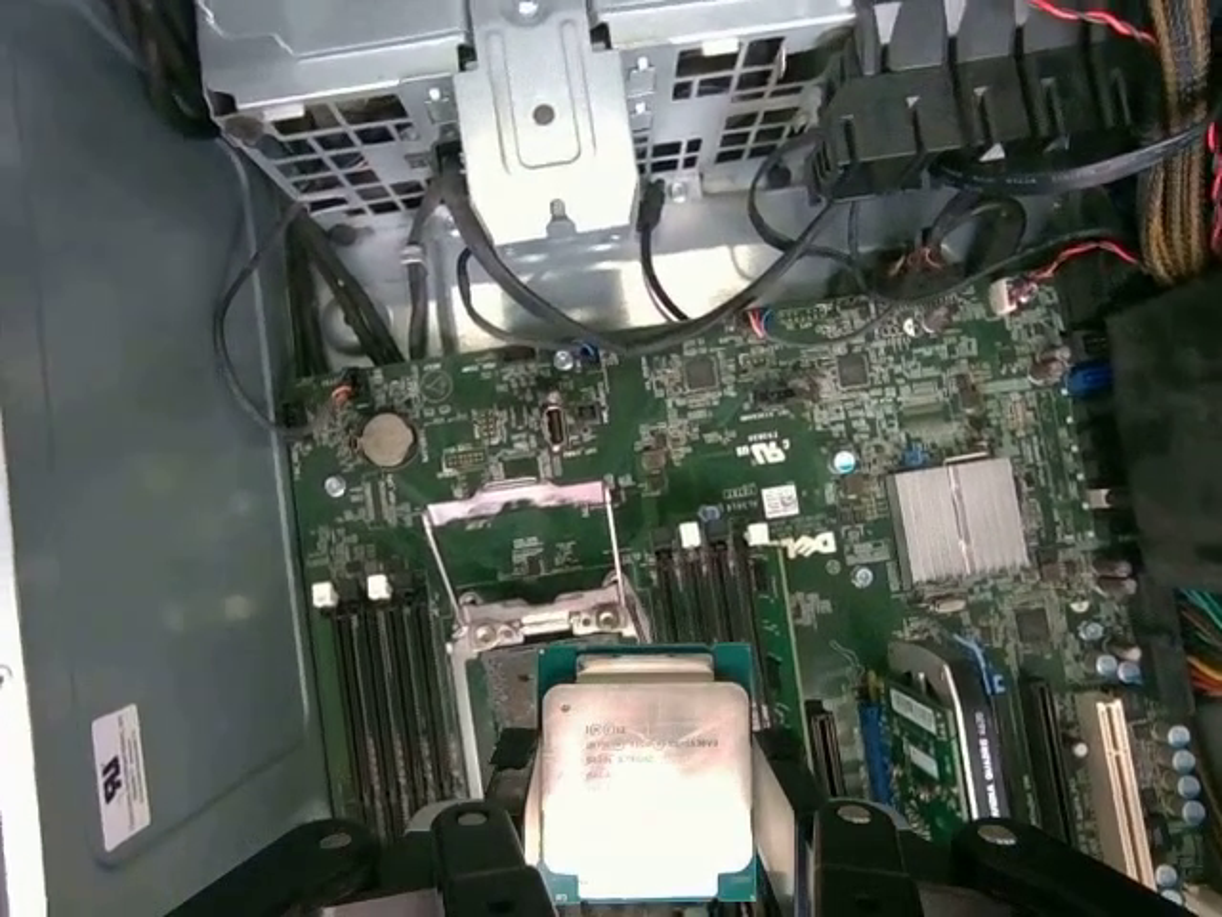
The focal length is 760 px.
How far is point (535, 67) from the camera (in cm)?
21.7
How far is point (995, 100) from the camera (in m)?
0.22
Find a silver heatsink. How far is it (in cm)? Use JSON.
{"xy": [957, 514], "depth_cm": 27.7}
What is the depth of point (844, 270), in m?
0.31
